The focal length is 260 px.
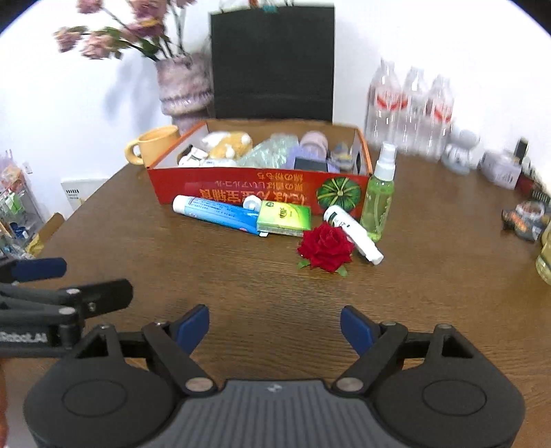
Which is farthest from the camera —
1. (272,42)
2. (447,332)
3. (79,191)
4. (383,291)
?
(79,191)

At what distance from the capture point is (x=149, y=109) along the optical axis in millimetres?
614

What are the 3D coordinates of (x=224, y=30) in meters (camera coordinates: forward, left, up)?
(0.357, 0.102, 0.425)

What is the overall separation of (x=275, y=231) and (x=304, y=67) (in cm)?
32.7

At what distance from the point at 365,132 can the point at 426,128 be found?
0.153m

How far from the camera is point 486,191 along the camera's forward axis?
1.380ft

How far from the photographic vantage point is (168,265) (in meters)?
0.292

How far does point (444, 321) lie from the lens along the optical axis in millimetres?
222

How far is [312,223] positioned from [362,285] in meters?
0.113

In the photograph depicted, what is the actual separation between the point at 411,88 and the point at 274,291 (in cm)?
52.0

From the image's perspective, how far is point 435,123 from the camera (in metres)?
0.449

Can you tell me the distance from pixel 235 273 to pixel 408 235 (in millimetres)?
234

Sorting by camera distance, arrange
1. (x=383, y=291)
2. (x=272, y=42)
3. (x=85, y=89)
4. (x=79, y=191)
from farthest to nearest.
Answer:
1. (x=79, y=191)
2. (x=85, y=89)
3. (x=272, y=42)
4. (x=383, y=291)

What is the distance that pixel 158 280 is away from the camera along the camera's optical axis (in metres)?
0.275

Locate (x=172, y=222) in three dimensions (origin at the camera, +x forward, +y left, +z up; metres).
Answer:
(0.353, 0.153, 0.039)

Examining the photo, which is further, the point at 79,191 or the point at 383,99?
the point at 79,191

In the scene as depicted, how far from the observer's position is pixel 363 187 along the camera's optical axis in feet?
0.993

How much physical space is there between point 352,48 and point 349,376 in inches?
24.00

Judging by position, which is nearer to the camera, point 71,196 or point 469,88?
point 469,88

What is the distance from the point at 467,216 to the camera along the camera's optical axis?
0.352 meters

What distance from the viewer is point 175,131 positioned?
455 mm

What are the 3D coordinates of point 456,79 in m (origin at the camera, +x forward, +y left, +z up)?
(0.385, -0.418, 0.394)

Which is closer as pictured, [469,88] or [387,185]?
[387,185]
